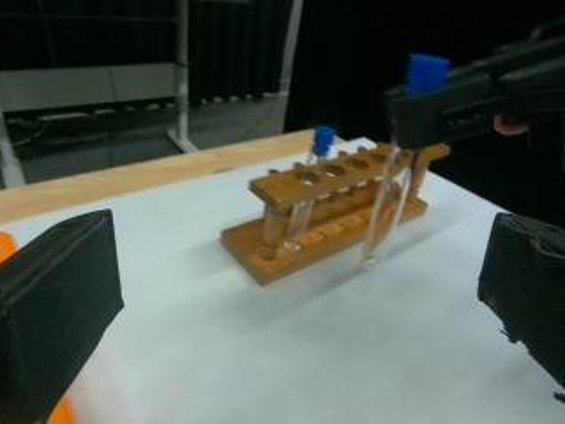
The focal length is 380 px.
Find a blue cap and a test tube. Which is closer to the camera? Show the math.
Blue cap: pixel (428, 66), depth ≈ 16.0 cm
Test tube: pixel (323, 131), depth ≈ 29.4 cm
Comparison: 16.0 < 29.4
Answer: blue cap
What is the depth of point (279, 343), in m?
0.278
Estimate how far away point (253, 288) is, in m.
0.319
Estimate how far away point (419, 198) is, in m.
0.452
